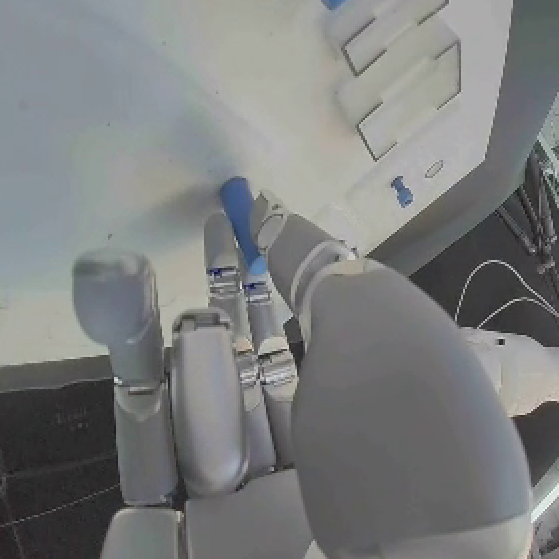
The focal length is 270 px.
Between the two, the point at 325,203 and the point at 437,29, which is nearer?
the point at 437,29

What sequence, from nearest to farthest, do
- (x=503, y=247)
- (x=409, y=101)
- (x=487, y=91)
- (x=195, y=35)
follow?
(x=195, y=35) → (x=409, y=101) → (x=487, y=91) → (x=503, y=247)

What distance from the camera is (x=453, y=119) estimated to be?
0.590 feet

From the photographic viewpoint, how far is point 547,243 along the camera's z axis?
48.7cm

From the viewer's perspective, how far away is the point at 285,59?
10.6 cm

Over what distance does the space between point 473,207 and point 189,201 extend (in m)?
0.527

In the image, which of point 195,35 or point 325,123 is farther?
point 325,123

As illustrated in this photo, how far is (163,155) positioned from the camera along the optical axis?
0.385 feet

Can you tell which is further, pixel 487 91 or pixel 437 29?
pixel 487 91

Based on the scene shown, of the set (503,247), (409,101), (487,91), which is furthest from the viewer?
(503,247)

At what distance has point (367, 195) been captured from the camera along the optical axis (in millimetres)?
226

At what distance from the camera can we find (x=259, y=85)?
0.368ft

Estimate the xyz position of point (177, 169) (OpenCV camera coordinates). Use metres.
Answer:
(-0.051, -0.044, 0.128)

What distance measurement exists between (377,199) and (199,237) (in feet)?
0.524

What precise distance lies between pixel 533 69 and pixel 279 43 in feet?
0.839

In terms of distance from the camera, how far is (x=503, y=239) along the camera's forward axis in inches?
22.97

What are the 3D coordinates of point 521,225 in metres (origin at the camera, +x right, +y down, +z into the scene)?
(0.679, -0.141, 0.563)

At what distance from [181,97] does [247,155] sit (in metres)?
0.048

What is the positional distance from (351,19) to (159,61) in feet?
0.261

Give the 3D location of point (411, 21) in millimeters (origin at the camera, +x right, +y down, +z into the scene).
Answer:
(54, -95, 92)

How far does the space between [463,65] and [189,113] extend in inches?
6.81

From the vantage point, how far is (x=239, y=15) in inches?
3.32

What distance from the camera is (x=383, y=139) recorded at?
14.4cm
